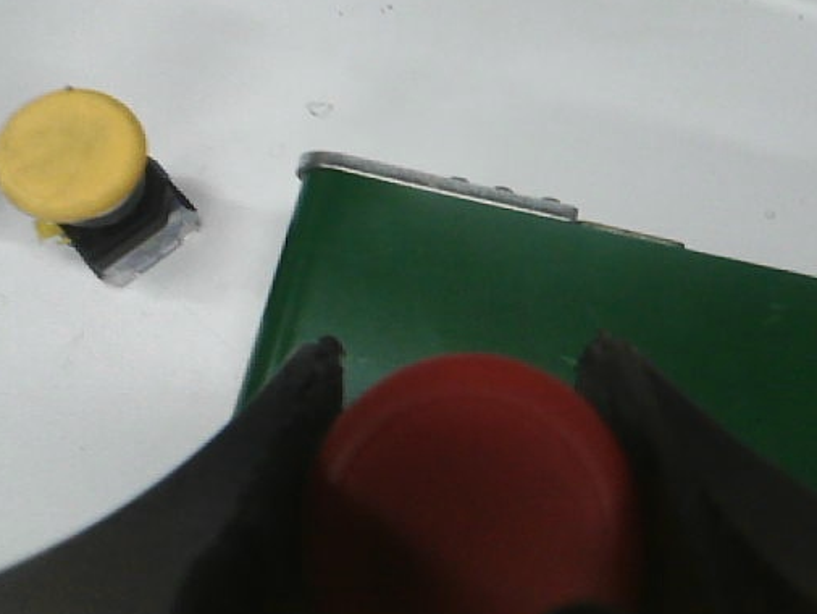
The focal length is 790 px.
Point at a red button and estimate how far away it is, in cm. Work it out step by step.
Pixel: (473, 501)
Edges: (317, 496), (630, 496)
Span in pixels = 630 − 317 = 313 px
Actual span ≈ 3.7 cm
Depth = focal length × actual span / span in pixels = 790 × 3.7 / 313 = 9.3 cm
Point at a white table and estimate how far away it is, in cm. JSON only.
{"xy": [586, 57], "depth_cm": 32.4}
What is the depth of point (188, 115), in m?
0.29
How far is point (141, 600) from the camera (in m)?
0.06
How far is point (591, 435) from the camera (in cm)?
9.6
